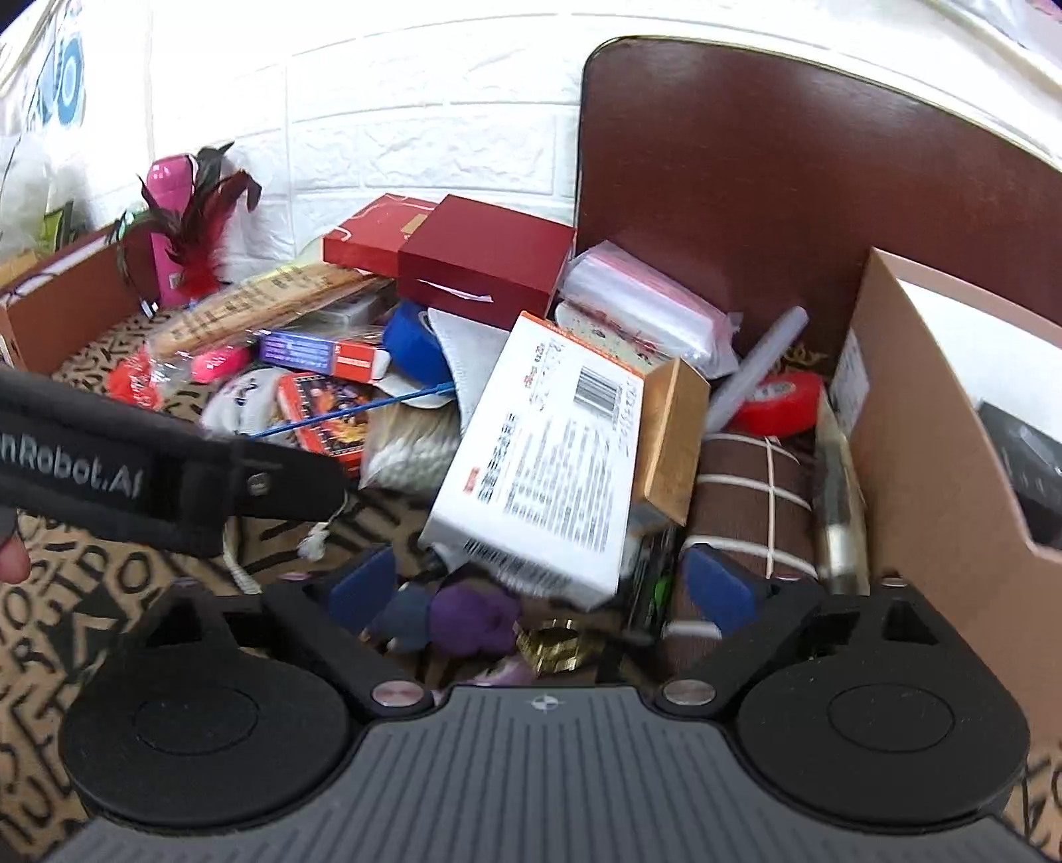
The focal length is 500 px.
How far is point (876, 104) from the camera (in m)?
0.222
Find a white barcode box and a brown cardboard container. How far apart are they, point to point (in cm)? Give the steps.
White barcode box: at (532, 498), depth: about 17.0 cm
Brown cardboard container: at (946, 522), depth: about 12.3 cm
Gap across the image: about 13.7 cm
Depth gap = 17.0 - 12.3 = 4.7 cm
Distance = sqrt(gap across the image^2 + depth gap^2) = sqrt(13.7^2 + 4.7^2) = 14.5 cm
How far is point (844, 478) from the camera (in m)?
0.186
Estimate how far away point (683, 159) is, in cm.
30.1
